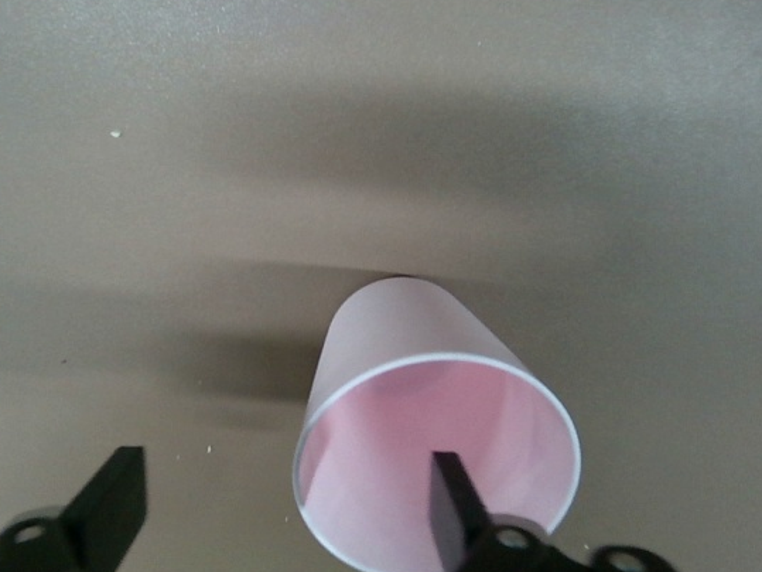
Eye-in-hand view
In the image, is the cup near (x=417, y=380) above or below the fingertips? The cup near (x=417, y=380) appears above the fingertips in the image.
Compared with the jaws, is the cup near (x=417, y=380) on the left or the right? Right.
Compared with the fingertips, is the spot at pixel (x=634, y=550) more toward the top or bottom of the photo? The spot at pixel (x=634, y=550) is closer to the bottom edge than the fingertips.
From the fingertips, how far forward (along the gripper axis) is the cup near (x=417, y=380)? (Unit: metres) About 0.063 metres, forward only.
